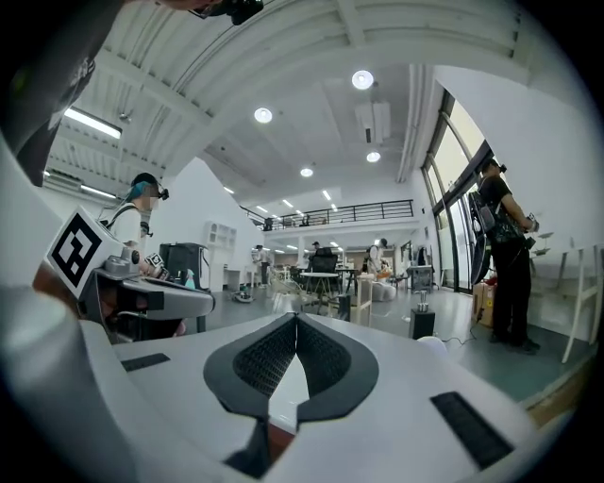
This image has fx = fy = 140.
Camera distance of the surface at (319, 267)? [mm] 2638 millimeters
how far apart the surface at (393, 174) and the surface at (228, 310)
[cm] 748.6 centimeters
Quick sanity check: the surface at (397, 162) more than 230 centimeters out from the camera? yes
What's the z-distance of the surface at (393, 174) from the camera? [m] 5.338 meters
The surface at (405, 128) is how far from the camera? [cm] 332.3 centimeters
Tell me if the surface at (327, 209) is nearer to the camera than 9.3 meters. yes
